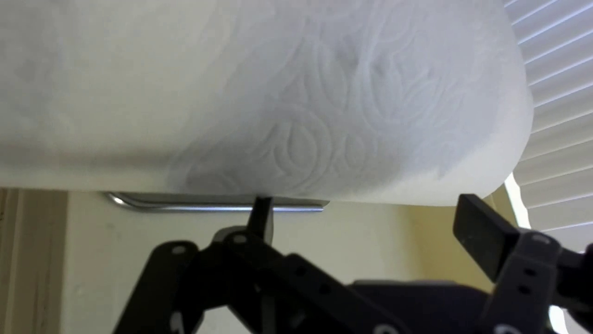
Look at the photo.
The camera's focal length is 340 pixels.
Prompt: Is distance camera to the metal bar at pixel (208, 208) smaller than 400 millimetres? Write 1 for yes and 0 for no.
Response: 1

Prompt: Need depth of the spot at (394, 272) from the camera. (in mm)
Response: Roughly 309 millimetres.

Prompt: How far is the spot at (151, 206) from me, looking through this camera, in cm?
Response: Close to 18.4 centimetres.

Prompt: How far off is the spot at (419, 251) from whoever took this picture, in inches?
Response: Around 13.6 inches.

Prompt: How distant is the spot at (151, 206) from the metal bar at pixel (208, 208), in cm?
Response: Somewhere around 3.4 centimetres.

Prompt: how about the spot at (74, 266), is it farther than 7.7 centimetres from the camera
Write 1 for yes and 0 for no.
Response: 1

